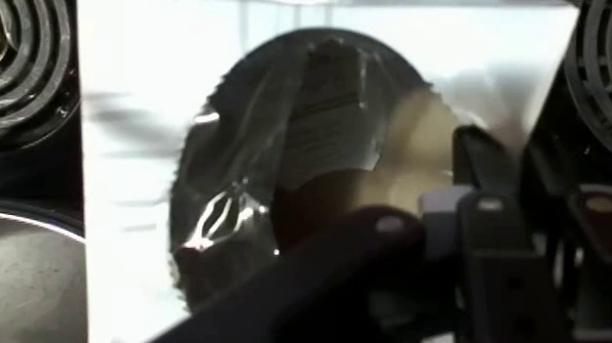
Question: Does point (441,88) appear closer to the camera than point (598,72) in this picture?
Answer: yes

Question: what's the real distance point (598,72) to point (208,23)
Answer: roughly 30.2 cm

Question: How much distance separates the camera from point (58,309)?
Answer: roughly 50.6 cm

